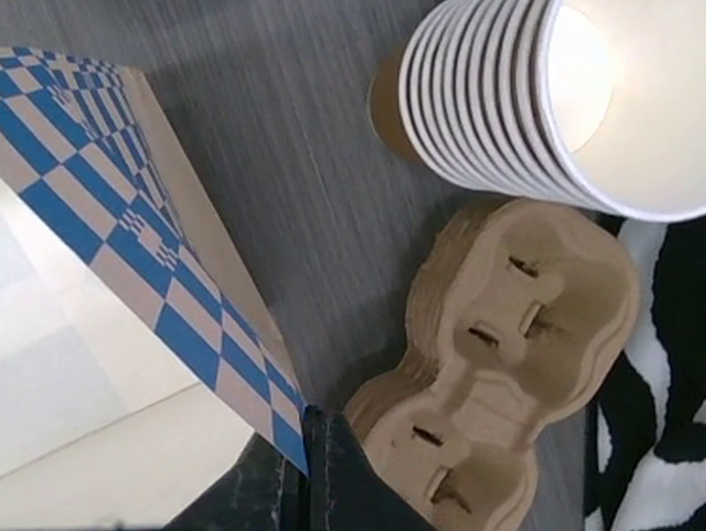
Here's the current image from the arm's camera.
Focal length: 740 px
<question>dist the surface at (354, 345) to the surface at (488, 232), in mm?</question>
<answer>Roughly 119 millimetres in a straight line.</answer>
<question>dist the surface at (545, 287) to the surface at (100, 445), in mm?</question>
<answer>Roughly 263 millimetres in a straight line.</answer>
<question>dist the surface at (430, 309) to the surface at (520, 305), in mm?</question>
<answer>Roughly 73 millimetres in a straight line.</answer>
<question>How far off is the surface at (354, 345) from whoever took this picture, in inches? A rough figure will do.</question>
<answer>Somewhere near 17 inches.</answer>
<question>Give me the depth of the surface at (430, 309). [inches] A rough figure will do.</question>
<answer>Looks like 15 inches.</answer>
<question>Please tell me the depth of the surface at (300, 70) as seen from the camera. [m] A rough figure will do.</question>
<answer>Depth: 0.41 metres.</answer>
